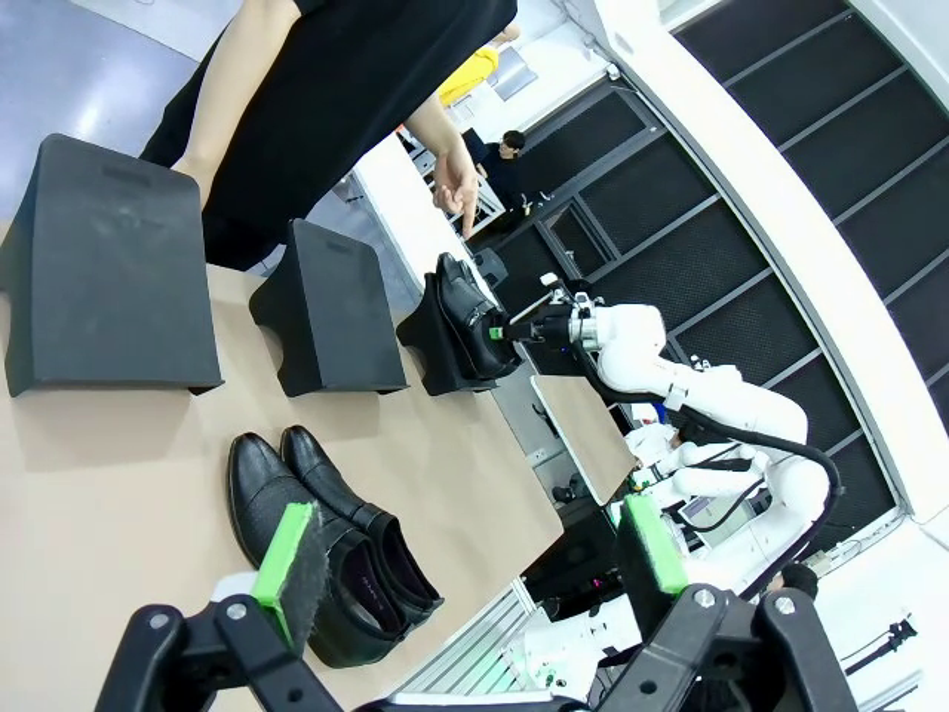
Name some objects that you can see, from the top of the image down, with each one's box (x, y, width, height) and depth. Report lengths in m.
1. black shoe stand: [0, 135, 222, 261], 0.405 m
2. black shoe stand: [249, 220, 159, 178], 0.716 m
3. black leather shoe: [436, 254, 84, 126], 1.041 m
4. black shoe stand: [396, 273, 101, 123], 1.050 m
5. black leather shoe: [280, 426, 163, 200], 0.591 m
6. black leather shoe: [227, 433, 181, 235], 0.458 m

